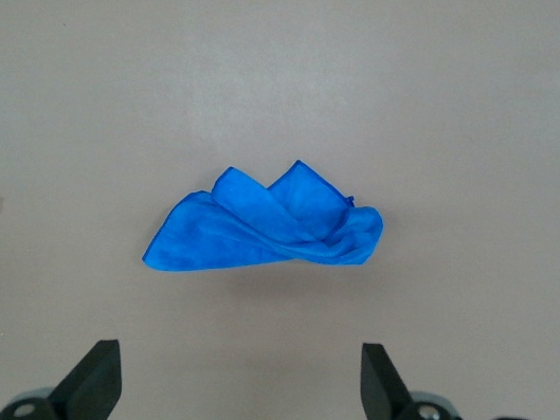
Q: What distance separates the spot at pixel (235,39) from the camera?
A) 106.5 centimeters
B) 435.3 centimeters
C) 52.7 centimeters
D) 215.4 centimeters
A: C) 52.7 centimeters
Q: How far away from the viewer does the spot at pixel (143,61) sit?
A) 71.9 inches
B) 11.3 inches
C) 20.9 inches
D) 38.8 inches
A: C) 20.9 inches
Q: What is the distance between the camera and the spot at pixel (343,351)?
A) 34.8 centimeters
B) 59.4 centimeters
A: B) 59.4 centimeters
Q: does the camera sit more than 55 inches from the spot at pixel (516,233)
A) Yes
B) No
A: B) No
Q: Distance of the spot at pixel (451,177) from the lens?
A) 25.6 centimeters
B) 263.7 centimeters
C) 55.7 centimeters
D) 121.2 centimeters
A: C) 55.7 centimeters
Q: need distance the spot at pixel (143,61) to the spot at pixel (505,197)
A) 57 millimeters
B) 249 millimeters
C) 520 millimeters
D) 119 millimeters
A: C) 520 millimeters
